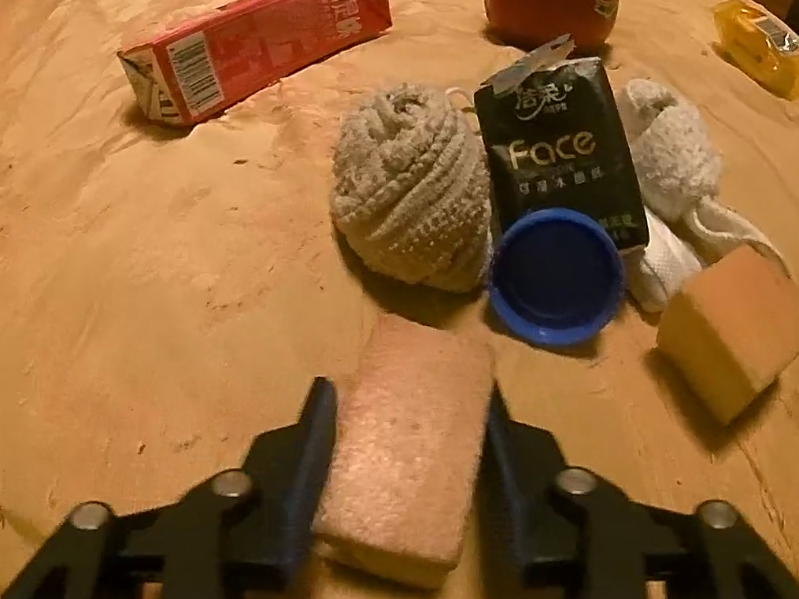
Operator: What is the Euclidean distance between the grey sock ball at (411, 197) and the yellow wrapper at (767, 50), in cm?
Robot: 30.9
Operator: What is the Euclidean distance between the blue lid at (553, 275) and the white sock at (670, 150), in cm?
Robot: 6.5
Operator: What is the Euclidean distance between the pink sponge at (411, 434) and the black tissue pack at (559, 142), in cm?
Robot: 9.7
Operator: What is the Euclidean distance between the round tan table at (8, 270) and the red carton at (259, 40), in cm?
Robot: 13.6
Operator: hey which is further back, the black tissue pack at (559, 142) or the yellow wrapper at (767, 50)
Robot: yellow wrapper
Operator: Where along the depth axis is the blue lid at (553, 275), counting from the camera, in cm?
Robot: 13.2
